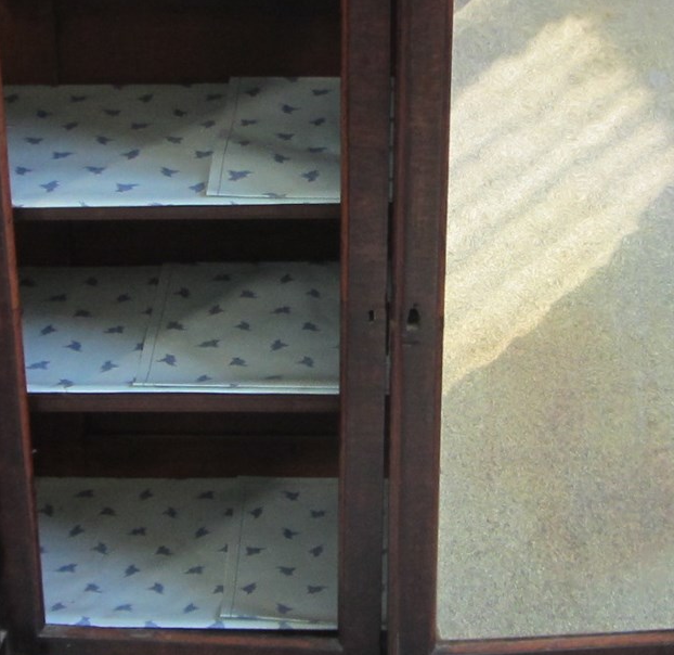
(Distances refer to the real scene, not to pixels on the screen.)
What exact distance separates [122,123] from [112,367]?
0.23 metres

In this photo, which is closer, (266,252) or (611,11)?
(611,11)

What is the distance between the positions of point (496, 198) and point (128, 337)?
40cm

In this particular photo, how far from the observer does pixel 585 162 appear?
1.44 meters

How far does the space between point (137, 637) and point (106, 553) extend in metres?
0.11

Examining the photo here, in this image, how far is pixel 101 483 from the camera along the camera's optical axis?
181cm

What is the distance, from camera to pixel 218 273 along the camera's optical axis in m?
1.71

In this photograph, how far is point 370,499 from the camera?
61.6 inches

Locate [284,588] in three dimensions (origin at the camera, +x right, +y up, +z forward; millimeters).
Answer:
(-51, -252, 1674)

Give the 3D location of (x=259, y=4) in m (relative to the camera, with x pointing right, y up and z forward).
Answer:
(-0.08, 0.31, 1.66)

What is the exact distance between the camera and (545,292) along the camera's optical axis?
148 centimetres

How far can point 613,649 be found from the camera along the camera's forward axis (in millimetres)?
1624

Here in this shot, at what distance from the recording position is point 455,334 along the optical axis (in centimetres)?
149

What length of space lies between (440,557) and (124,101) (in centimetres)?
52

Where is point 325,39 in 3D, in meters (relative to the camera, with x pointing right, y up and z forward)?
(-0.01, 0.28, 1.67)

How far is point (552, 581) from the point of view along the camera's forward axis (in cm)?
161

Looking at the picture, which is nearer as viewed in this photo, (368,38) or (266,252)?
(368,38)

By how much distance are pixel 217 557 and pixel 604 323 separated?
1.55 ft

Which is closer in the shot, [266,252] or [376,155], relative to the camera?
[376,155]

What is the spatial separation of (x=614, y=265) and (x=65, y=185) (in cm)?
48

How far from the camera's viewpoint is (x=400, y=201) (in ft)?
4.62
